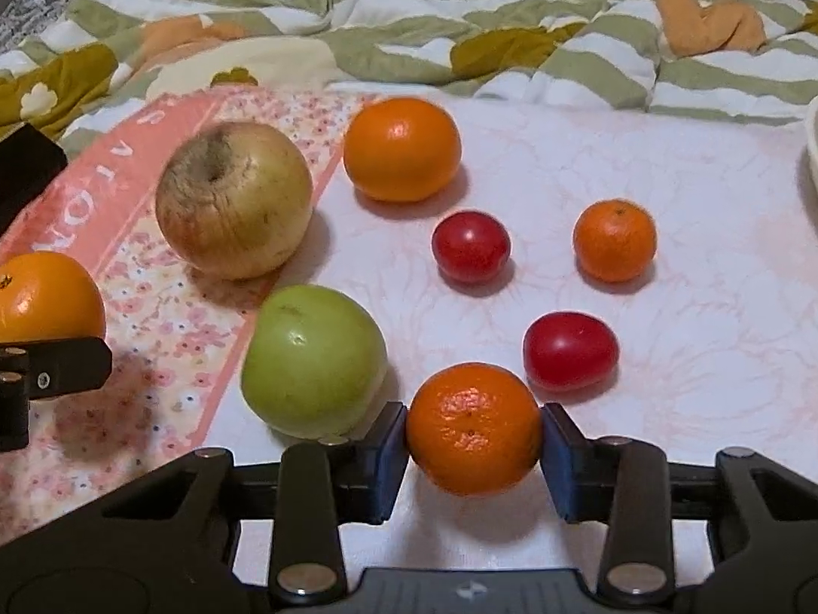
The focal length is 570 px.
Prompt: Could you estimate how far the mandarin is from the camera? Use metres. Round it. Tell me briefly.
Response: The depth of the mandarin is 0.12 metres.

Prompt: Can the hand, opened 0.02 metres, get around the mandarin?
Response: No

